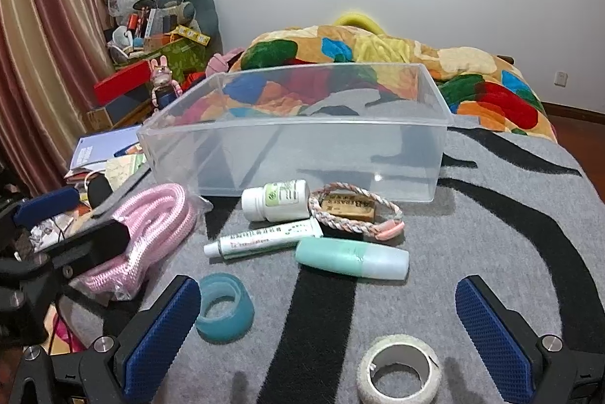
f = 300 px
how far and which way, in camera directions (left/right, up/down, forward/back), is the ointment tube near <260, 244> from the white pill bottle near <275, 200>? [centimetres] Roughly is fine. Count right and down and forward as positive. (-1, +3, -1)
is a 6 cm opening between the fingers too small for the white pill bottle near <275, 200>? No.
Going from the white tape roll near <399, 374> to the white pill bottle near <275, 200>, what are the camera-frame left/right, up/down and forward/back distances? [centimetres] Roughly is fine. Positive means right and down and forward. (-7, -9, +8)
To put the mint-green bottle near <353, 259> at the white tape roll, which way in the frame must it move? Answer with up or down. down
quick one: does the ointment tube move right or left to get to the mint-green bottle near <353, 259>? right
